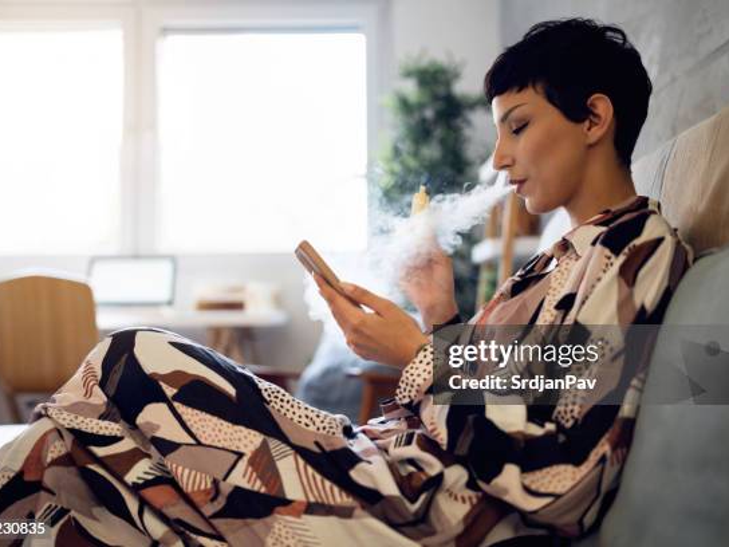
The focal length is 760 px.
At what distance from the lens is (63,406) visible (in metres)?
1.01

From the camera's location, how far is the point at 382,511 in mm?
963

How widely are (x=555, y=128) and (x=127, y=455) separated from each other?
798mm

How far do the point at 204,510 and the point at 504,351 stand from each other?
45 cm

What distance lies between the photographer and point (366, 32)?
4770 mm

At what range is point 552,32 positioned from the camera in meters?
1.21

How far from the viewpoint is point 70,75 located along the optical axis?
190 inches

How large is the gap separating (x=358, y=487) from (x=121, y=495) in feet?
1.01

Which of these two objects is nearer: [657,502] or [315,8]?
[657,502]

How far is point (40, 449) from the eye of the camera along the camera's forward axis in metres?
1.00

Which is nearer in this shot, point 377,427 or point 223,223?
point 377,427

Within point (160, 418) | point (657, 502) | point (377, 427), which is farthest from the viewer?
point (377, 427)

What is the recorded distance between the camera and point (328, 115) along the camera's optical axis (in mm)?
4862

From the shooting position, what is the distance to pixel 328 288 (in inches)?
45.7

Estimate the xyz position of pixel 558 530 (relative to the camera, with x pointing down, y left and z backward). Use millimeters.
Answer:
(314, -237, -928)

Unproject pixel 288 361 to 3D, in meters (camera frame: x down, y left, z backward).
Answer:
(0.54, 0.46, -4.65)

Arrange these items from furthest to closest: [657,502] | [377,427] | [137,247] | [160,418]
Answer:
[137,247], [377,427], [160,418], [657,502]

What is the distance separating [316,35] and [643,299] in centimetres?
423

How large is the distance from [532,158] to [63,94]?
4.32 m

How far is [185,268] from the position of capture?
468 centimetres

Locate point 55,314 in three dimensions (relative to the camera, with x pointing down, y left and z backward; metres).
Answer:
(0.18, 1.38, -3.37)

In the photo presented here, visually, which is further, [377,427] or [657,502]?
[377,427]

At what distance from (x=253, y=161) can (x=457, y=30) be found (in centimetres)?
150
